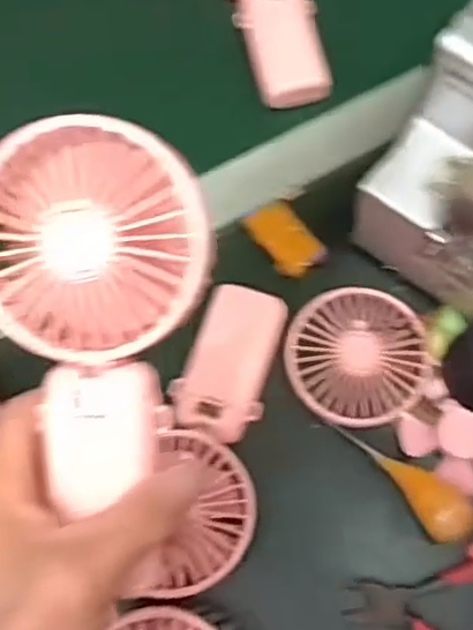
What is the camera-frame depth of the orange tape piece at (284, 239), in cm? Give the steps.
Edge pixels: (261, 208), (308, 271)
Actual size across the line of sight ≈ 5.3 cm
Apparent size = sqrt((308 - 261)^2 + (271 - 208)^2) = 79 px
Focal length ≈ 730 px
Depth = focal length * actual size / apparent size = 730 * 5.3 / 79 = 49.0 cm
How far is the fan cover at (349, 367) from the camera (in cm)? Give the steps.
Edge pixels: (282, 358), (433, 358)
Actual size across the line of sight ≈ 9.5 cm
Apparent size = 433 - 282 = 151 px
Depth = focal length * actual size / apparent size = 730 * 9.5 / 151 = 45.9 cm
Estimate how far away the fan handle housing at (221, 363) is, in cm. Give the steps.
Edge pixels: (269, 294), (210, 435)
Actual size across the line of sight ≈ 9.4 cm
Apparent size = sqrt((269 - 210)^2 + (435 - 294)^2) = 153 px
Depth = focal length * actual size / apparent size = 730 * 9.4 / 153 = 44.8 cm
